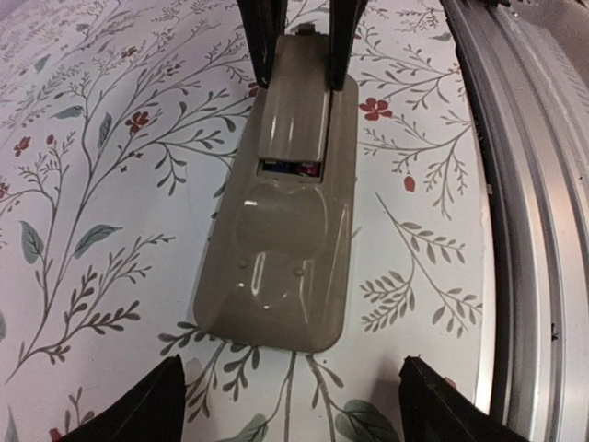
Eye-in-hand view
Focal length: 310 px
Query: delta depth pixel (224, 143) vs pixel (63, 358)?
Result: Close to 49 millimeters.
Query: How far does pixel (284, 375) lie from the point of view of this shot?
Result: Its depth is about 99 millimeters.
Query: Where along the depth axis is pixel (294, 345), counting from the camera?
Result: Maybe 92 millimeters.
